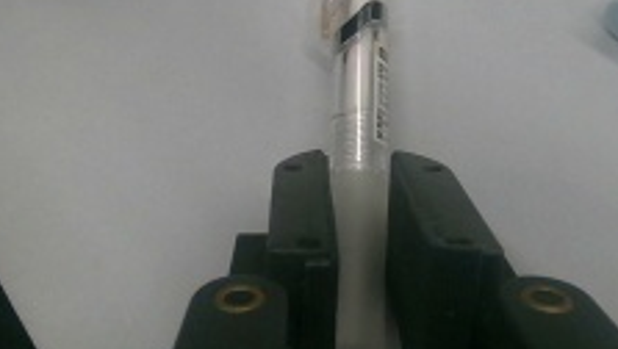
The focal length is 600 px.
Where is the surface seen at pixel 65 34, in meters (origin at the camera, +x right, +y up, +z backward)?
(-0.058, 0.034, -0.141)

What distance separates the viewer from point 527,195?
0.115m

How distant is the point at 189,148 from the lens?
0.406 ft

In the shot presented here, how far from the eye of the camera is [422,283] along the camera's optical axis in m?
0.077

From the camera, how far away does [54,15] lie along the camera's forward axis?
0.145 m

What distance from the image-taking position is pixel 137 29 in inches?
5.54

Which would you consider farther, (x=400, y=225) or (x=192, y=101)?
(x=192, y=101)

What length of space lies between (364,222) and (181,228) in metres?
0.040

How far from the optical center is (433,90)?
128 mm

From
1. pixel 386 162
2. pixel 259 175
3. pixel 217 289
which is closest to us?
pixel 217 289

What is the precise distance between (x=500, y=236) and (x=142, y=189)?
0.227ft

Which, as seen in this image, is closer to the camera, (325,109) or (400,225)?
(400,225)

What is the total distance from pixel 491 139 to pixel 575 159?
0.016 metres

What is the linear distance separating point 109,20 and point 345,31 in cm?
6.0

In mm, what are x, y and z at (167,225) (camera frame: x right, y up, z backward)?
(-27, -10, -115)

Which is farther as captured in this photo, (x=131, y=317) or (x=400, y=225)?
(x=131, y=317)

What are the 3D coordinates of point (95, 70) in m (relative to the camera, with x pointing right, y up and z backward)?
(-0.049, 0.024, -0.135)

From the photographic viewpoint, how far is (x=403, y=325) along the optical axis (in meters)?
0.086

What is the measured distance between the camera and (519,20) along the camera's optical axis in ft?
0.446

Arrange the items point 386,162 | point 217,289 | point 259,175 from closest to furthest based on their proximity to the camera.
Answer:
point 217,289, point 386,162, point 259,175

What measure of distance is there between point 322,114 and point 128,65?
0.048m

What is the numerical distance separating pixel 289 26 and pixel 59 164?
59 mm

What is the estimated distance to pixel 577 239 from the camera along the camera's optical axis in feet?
0.362
